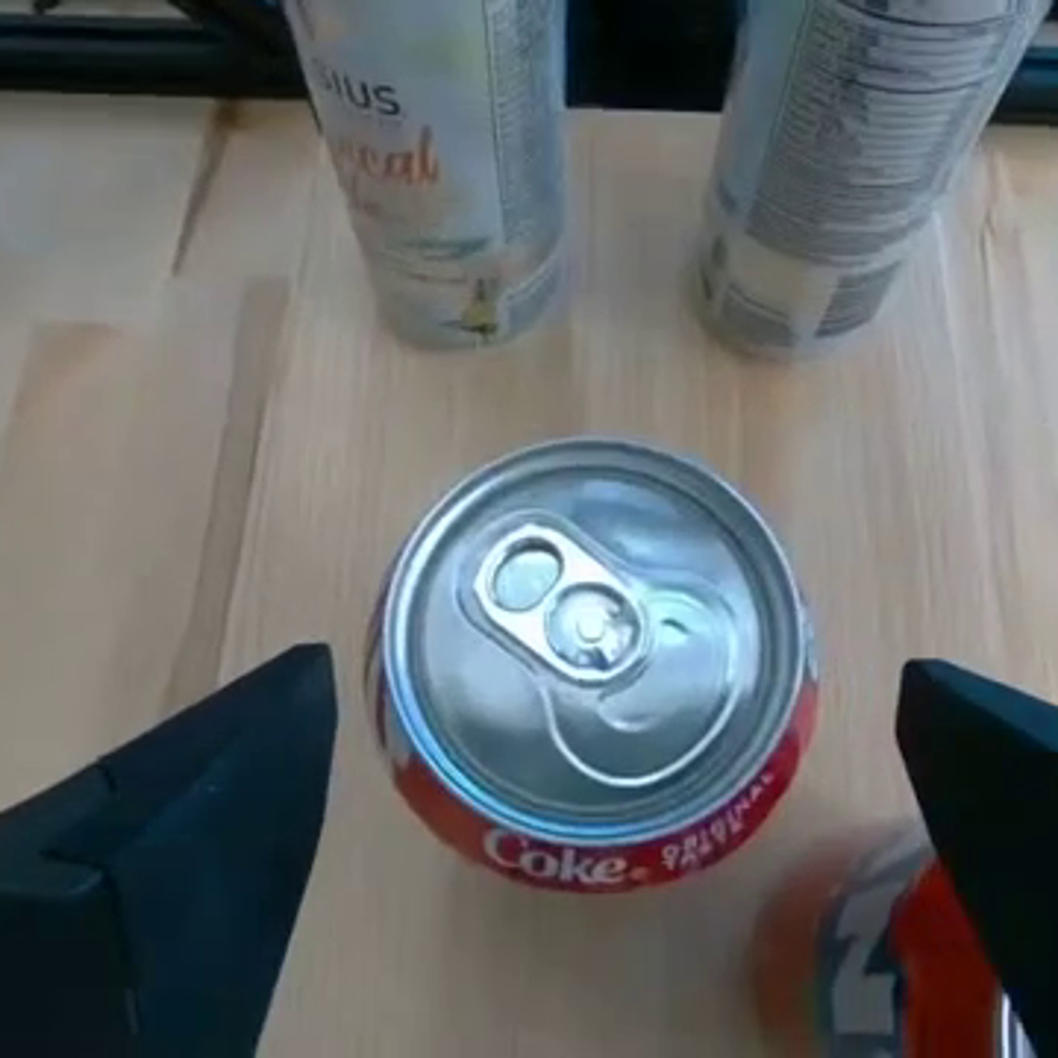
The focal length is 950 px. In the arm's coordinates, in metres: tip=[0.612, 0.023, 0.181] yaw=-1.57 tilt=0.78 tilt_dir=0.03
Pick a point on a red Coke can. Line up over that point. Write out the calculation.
Red Coke can: at (601, 662)
Going straight down, the gripper lands at: (631, 711)
Error right in the image ≈ -0.004 m
Error up in the image ≈ 0.006 m
Image right, in the arm's axes = (cos(yaw), sin(yaw)) = (cos(-1.57), sin(-1.57)) = (0.001, -1.000)
Image up, in the arm's axes = (-sin(yaw), cos(yaw)) = (1.000, 0.001)
Move = error right × image right + error up × image up = -0.004 × (0.001, -1.000) + 0.006 × (1.000, 0.001) = (0.006, 0.004) m
New position = tip + move = (0.612, 0.023) + (0.006, 0.004) = (0.618, 0.027) m
Distance to move = √(0.006² + 0.004²) = 0.007 m
Already lined up (within 0.02 m)? 0.007 < 0.02, so yes
